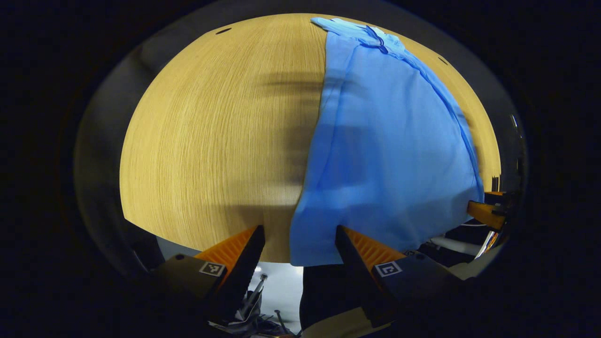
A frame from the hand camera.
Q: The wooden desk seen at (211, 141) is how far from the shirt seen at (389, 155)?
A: 20.9 centimeters
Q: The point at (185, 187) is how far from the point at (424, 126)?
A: 33.7 centimeters
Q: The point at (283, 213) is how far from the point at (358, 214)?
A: 8.0 centimeters
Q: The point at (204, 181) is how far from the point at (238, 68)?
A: 20.1 centimeters
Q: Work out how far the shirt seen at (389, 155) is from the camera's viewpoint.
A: 14.8 centimeters
